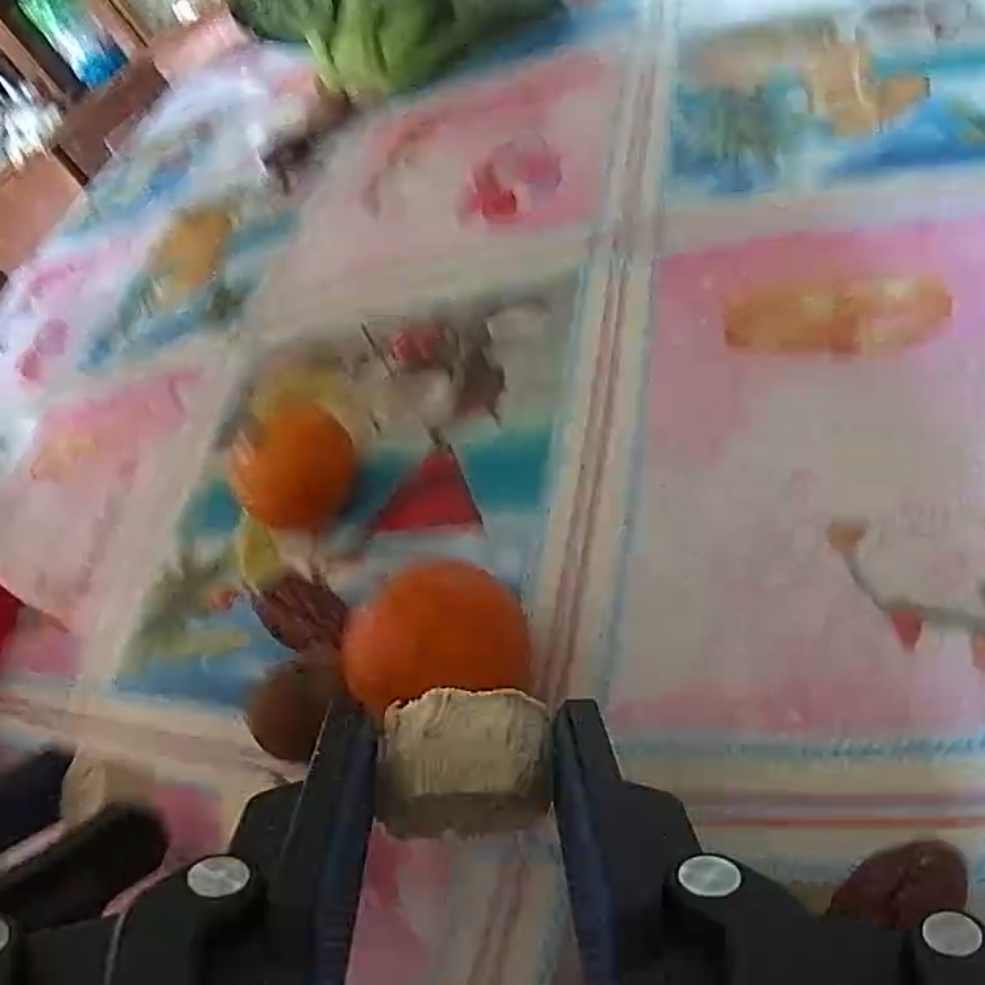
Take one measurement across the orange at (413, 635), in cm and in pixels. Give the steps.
Real span ≈ 3.3 cm
Endpoints: (342, 648), (524, 617)
Span in the image = √((524 - 342)² + (648 - 617)²) = 185 px
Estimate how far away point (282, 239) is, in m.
0.316
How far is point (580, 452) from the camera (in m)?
0.174
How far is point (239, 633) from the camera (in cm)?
19.4
